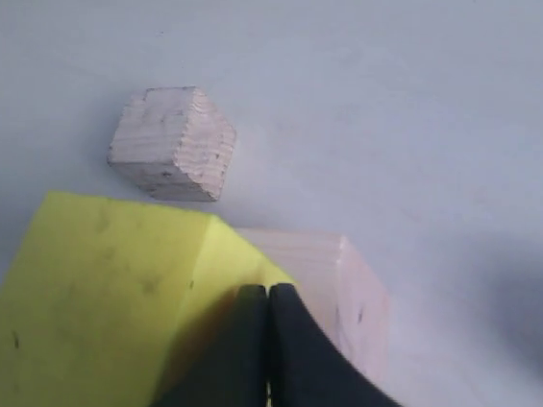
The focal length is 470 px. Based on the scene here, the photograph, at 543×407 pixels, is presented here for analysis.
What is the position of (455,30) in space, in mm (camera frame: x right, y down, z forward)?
(104, -99, 271)

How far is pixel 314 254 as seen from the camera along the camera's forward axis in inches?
6.46

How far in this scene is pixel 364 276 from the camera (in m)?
0.185

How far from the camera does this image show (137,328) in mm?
105

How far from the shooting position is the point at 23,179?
0.380m

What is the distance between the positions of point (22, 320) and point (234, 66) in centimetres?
25.2

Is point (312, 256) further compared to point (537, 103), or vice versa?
point (537, 103)

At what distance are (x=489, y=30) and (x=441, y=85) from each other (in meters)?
0.041

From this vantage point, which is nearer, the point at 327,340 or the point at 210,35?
the point at 327,340

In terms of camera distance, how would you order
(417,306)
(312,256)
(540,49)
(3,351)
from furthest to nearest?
1. (540,49)
2. (417,306)
3. (312,256)
4. (3,351)

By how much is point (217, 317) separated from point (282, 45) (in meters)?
0.250

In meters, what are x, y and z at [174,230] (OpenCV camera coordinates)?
(-0.023, 0.006, 0.112)

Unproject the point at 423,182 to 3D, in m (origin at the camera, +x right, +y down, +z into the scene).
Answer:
(0.077, -0.011, 0.241)

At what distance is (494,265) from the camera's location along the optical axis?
0.213 metres

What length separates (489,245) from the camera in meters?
0.217

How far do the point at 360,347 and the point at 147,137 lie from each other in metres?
0.162

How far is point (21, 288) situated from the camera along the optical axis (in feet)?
0.405

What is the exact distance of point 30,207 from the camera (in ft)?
1.188

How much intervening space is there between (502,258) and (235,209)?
142 mm

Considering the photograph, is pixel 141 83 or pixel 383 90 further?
pixel 141 83

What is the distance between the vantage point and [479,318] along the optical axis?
0.207 meters

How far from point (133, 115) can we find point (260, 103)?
0.082 metres

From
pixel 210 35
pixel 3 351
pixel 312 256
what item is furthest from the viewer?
pixel 210 35
